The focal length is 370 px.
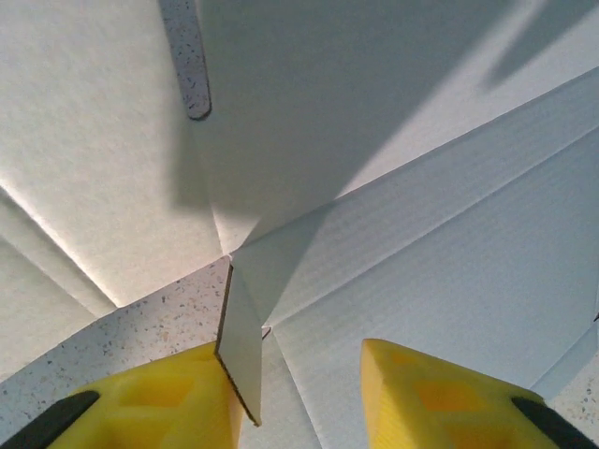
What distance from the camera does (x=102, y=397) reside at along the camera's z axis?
0.205 feet

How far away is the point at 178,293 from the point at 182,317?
1.6cm

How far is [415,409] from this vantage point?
0.198ft

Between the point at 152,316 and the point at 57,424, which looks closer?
the point at 57,424

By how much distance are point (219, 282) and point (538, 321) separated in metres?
0.209

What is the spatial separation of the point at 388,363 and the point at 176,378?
4.3cm

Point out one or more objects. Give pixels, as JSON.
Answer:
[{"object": "creased sheet", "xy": [440, 234]}]

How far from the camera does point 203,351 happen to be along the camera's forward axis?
8.1 centimetres

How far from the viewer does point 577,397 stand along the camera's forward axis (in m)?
0.241

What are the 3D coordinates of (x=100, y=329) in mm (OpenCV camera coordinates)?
(-131, 70, 238)

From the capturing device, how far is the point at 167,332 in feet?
0.782

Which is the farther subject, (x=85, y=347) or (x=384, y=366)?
(x=85, y=347)

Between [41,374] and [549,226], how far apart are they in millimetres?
340

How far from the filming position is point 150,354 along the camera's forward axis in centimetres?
23.8

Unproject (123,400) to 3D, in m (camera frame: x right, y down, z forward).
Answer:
(-0.030, 0.030, 0.062)

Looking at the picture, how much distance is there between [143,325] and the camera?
23.8cm

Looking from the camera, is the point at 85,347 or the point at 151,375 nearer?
the point at 151,375

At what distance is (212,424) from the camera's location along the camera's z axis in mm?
62
